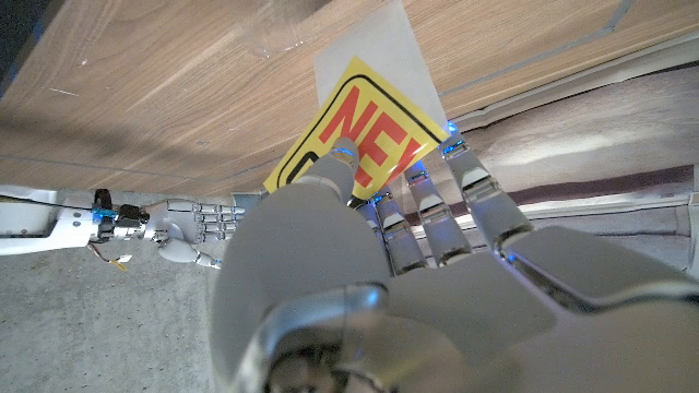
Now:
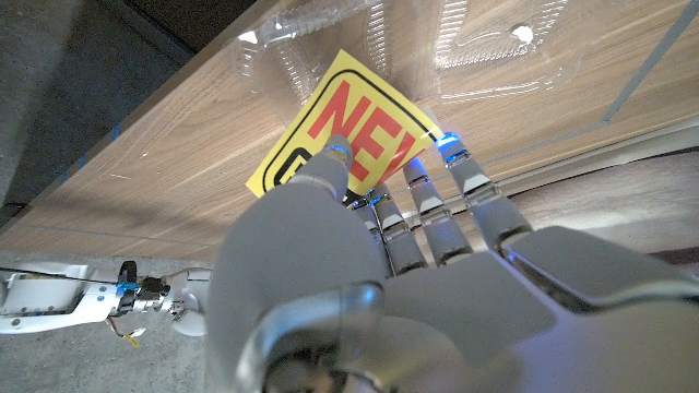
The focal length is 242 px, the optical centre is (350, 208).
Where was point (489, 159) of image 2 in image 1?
[478, 78]
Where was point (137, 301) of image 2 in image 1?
[116, 228]
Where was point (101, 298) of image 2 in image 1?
[77, 224]
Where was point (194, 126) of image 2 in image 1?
[132, 22]
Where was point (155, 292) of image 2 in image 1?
[134, 219]
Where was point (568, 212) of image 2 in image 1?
[553, 136]
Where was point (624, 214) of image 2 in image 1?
[608, 137]
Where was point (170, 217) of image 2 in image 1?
[140, 145]
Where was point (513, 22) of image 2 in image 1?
out of view
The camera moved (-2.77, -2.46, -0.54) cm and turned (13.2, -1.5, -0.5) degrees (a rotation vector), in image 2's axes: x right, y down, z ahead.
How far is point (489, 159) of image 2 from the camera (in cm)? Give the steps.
Same point in image 1: (478, 78)
Lens distortion: small, but non-square pixels can throw off triangulation
Depth by eye ≈ 51.4 cm
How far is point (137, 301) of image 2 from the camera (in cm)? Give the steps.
Same point in image 1: (116, 228)
Lens distortion: small, but non-square pixels can throw off triangulation
Depth by eye ≈ 43.4 cm
